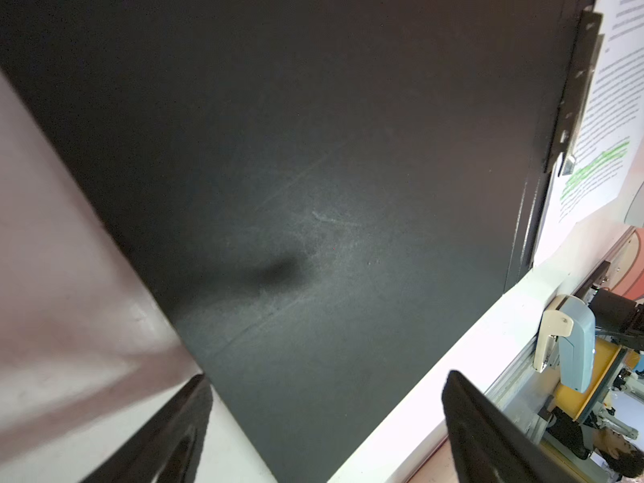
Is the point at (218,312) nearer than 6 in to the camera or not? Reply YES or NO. YES
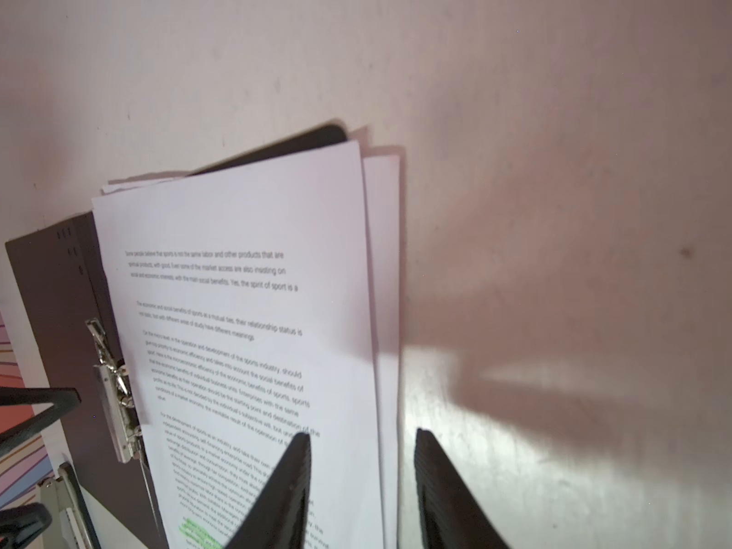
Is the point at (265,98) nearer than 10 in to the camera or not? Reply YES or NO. YES
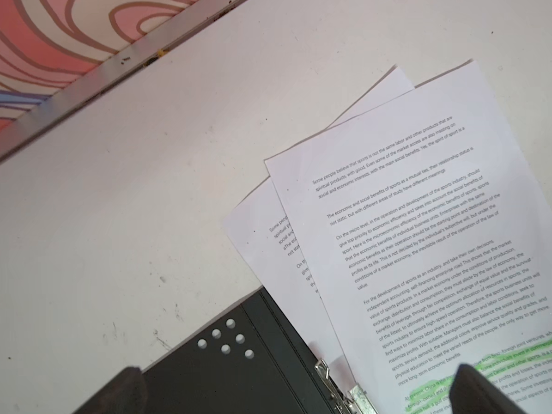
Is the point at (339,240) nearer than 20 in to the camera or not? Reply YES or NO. YES
